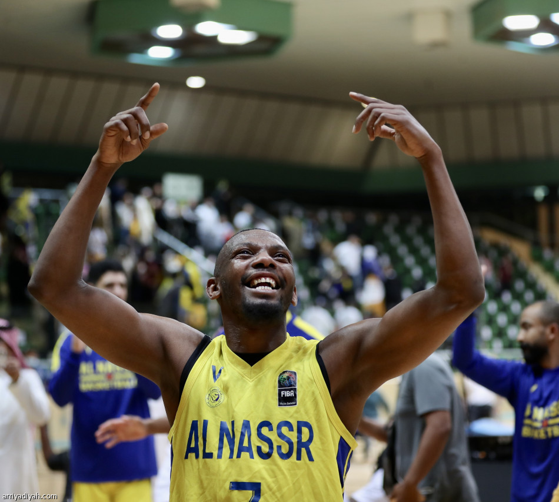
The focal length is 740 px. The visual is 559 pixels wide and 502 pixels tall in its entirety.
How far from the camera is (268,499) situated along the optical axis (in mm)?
2088

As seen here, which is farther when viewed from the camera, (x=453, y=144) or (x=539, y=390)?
(x=453, y=144)

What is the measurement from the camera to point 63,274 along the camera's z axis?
2.17 m

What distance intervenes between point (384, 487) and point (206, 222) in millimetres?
12208

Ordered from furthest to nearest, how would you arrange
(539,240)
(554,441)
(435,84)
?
1. (539,240)
2. (435,84)
3. (554,441)

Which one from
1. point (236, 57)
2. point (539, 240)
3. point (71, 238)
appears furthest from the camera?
point (539, 240)

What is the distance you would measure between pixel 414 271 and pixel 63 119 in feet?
33.7

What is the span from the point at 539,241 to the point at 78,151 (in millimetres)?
13869

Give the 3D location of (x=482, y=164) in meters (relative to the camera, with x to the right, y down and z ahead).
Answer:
(6.24, -2.65, 22.86)

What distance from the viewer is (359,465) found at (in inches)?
367

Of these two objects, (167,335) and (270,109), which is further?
(270,109)

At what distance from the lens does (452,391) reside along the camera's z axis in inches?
157

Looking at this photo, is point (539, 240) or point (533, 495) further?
point (539, 240)

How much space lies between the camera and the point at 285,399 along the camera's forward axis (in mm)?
2188

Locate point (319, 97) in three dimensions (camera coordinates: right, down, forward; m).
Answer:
(1.15, -4.37, 21.23)

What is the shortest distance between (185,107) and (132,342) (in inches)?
762

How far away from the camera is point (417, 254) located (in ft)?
66.0

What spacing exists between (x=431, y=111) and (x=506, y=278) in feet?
19.6

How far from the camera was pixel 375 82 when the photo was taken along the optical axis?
18734mm

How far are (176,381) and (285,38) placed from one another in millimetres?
10458

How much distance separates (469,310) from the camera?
2059 millimetres

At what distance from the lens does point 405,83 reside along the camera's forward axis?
18969 mm

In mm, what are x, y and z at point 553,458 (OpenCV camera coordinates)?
(1218, 922, 3312)
